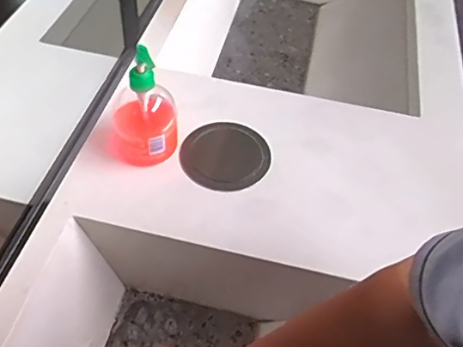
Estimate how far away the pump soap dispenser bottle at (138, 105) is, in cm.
63.0
